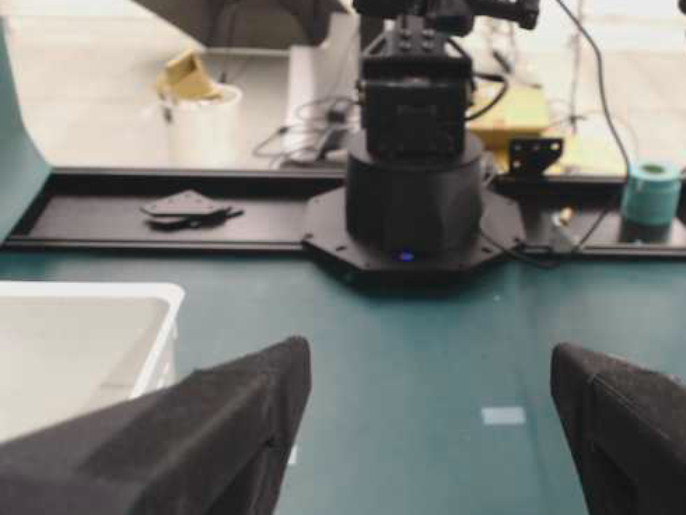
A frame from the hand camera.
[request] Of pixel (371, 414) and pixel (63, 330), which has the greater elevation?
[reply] pixel (63, 330)
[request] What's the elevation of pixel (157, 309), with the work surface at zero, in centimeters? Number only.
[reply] 11.1
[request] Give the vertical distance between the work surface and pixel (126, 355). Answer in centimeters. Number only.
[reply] 8.1
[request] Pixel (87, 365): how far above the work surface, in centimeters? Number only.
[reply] 7.4
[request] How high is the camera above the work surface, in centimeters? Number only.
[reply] 38.5
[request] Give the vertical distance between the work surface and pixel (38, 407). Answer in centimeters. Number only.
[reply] 4.4
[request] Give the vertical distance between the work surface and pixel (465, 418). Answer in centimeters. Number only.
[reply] 0.0
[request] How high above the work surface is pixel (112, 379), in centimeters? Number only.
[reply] 6.4
